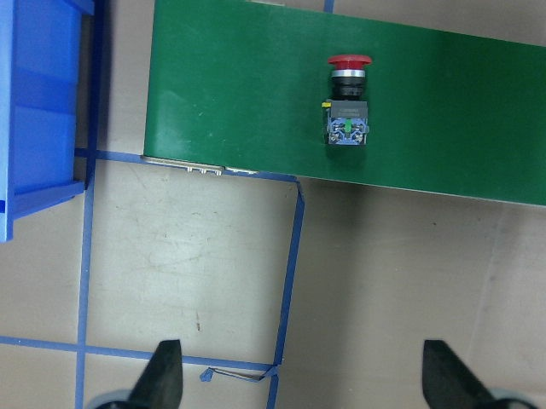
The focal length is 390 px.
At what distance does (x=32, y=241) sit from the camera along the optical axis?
45.8 centimetres

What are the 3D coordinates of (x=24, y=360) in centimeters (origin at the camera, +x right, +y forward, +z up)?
(-31.1, 48.4, -19.4)

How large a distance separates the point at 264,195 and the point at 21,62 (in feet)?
0.847

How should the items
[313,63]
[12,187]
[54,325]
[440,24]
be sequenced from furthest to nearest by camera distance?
1. [54,325]
2. [440,24]
3. [313,63]
4. [12,187]

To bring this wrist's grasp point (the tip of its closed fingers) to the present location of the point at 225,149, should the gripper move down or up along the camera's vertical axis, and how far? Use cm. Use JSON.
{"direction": "up", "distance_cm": 11.0}

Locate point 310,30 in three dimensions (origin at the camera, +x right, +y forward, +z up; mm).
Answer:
(31, 359, 158)

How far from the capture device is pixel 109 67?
0.425m

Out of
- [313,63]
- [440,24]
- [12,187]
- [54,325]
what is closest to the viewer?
[12,187]

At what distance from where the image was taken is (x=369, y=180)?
0.383m

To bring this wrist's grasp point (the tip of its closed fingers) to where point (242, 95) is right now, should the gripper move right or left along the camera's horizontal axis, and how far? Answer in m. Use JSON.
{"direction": "left", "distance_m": 0.044}

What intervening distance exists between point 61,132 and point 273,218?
240mm

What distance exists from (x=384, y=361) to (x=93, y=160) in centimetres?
42.4

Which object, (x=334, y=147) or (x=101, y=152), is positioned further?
(x=101, y=152)

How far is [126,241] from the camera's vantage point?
460mm

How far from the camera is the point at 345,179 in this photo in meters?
0.382

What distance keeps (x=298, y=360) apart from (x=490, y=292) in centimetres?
25.1

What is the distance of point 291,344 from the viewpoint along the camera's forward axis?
48.8 cm

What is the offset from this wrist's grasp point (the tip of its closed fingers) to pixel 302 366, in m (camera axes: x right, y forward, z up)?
(0.020, 0.333, -0.146)

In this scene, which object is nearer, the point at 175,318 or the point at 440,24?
the point at 440,24

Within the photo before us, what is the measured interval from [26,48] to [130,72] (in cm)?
11.3

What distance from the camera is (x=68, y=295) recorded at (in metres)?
0.470

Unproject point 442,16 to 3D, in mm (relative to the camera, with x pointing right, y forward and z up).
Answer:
(178, 424, 202)

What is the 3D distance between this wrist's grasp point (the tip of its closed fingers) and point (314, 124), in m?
0.254

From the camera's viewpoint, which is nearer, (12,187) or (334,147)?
(12,187)

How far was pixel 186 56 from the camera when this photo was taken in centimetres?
36.0

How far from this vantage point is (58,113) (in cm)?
39.1

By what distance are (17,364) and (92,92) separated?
1.136 feet
